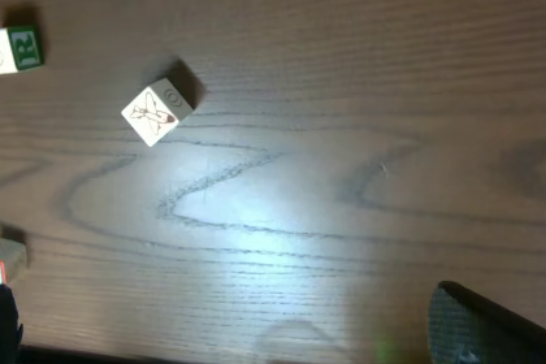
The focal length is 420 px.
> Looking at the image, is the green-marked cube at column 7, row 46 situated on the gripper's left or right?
Left.
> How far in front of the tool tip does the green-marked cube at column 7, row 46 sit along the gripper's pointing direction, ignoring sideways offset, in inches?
Around 8.5 in.
